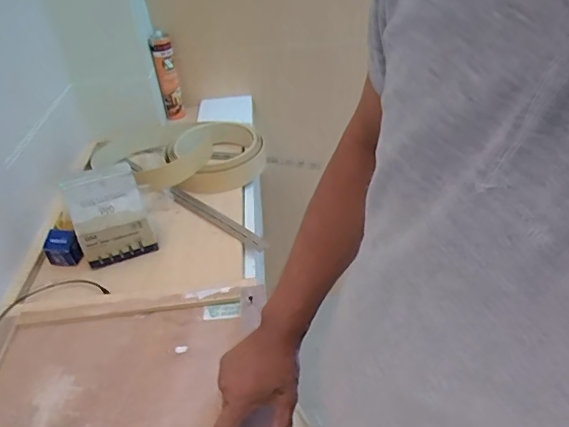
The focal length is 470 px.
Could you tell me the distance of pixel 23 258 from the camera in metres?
0.950

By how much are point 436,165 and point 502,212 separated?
0.051 meters

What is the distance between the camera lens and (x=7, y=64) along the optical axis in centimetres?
70.0

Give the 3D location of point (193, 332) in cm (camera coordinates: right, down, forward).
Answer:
(-13.0, 17.1, 67.5)

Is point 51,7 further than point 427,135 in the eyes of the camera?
Yes

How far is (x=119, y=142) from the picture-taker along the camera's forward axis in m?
1.210

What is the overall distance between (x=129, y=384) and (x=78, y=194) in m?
0.329

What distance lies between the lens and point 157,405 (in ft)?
1.918

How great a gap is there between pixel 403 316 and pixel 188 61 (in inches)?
42.26

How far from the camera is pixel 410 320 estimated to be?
0.256m

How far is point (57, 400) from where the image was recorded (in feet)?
1.973

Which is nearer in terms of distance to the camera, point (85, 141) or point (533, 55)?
point (533, 55)

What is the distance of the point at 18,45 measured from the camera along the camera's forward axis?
68.0cm

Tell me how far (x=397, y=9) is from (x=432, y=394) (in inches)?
8.50

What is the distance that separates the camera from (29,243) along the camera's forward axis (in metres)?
0.944

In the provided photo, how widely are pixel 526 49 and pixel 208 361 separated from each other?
0.561 m

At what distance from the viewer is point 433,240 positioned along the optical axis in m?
0.233

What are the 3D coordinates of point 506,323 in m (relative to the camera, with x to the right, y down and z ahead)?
(0.094, 0.047, 0.201)

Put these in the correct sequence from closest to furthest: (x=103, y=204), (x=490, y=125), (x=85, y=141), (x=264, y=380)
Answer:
(x=490, y=125), (x=264, y=380), (x=103, y=204), (x=85, y=141)

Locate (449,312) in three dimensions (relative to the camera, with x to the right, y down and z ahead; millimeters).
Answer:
(80, 48, 229)

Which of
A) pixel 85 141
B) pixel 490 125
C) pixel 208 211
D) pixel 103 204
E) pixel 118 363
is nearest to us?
pixel 490 125

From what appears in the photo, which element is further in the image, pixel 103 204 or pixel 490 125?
pixel 103 204

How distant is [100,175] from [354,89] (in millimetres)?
731
